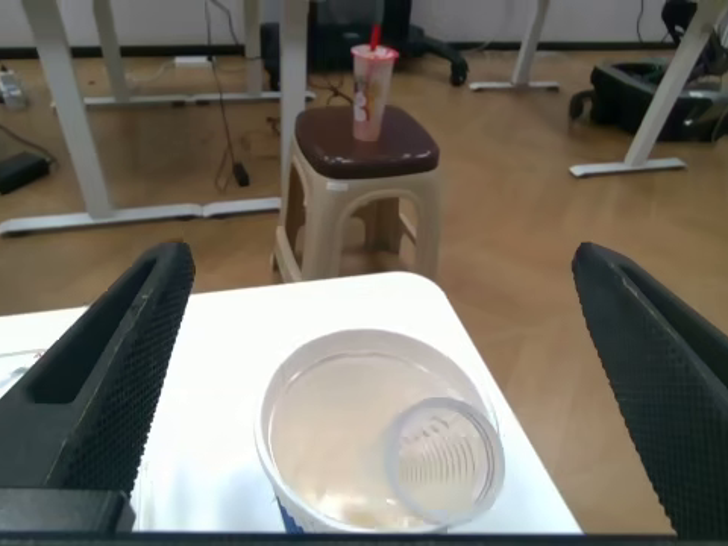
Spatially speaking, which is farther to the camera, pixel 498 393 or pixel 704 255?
pixel 704 255

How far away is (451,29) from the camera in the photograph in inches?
123.16

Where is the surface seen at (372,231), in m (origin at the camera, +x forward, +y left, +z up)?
(1.516, -0.024, 0.128)

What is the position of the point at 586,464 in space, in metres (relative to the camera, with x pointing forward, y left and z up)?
(1.046, -0.469, -0.406)

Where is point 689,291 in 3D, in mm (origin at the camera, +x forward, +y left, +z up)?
(1547, -1007, -59)

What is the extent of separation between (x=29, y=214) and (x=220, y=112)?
96.7 cm

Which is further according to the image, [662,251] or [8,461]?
[662,251]

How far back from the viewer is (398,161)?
101.2 centimetres

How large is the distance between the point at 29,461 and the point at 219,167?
1.89m

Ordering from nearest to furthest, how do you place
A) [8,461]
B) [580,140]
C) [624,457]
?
[8,461] → [624,457] → [580,140]

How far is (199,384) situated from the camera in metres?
0.26

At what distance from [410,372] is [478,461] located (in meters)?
0.04

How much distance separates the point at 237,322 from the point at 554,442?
0.98 metres

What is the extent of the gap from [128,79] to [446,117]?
1.58 m

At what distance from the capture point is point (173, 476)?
224mm

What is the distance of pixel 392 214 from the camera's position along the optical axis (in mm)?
1449

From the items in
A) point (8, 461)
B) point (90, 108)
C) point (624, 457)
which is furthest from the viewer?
point (90, 108)

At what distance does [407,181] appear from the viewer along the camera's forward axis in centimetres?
104.1

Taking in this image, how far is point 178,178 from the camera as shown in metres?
1.76

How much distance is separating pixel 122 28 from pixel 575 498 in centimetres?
300.1

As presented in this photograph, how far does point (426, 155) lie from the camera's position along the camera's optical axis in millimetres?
1037

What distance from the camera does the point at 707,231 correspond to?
1.82 meters

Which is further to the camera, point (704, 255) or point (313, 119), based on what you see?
point (704, 255)
